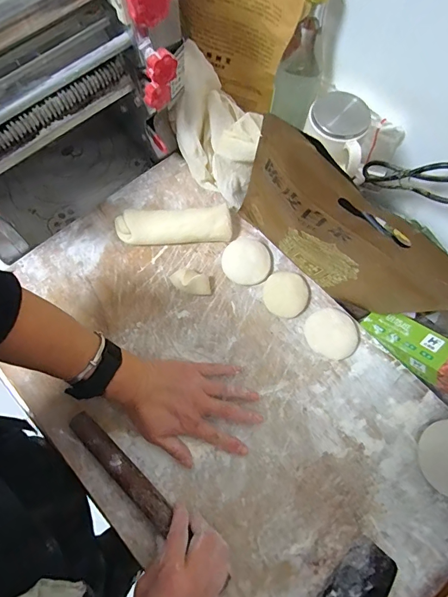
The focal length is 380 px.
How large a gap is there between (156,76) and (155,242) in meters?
0.20

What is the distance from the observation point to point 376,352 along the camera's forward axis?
0.49 m

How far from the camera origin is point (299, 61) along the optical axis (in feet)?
1.59

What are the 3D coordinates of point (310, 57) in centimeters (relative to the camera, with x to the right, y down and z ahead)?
(11.1, -30.9, 48.2)

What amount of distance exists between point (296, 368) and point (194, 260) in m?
0.20

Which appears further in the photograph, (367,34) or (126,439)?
(367,34)

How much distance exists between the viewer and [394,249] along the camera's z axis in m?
0.32

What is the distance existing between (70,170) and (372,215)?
1.705 feet

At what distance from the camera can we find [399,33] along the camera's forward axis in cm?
184.0

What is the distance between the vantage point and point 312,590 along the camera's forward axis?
40.7 cm

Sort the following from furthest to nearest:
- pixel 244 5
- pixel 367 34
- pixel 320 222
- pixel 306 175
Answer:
pixel 367 34 → pixel 244 5 → pixel 320 222 → pixel 306 175

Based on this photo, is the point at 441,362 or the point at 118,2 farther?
the point at 441,362

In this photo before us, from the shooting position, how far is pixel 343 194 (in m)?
0.29

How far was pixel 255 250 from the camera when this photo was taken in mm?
525

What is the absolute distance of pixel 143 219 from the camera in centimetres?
51.8

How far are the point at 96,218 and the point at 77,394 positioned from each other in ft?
0.87

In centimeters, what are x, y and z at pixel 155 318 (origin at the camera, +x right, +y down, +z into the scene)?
(-9.2, 2.8, 50.7)

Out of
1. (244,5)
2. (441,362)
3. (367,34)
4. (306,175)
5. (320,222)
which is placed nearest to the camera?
(306,175)

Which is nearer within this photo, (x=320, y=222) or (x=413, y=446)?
(x=320, y=222)

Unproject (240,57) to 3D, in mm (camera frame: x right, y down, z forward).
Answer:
(24, -362, 563)

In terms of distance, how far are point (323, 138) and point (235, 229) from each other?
0.629 ft

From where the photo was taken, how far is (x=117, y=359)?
41.6 cm

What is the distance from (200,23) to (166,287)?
0.39 meters
